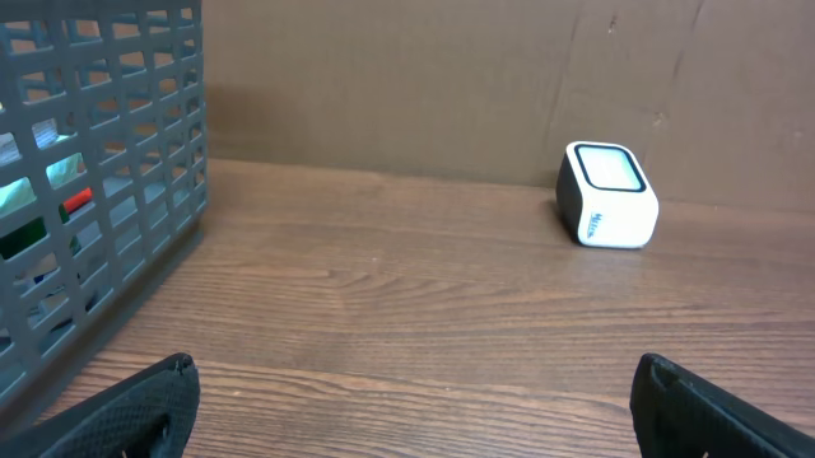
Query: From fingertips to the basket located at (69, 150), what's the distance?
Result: about 25 cm
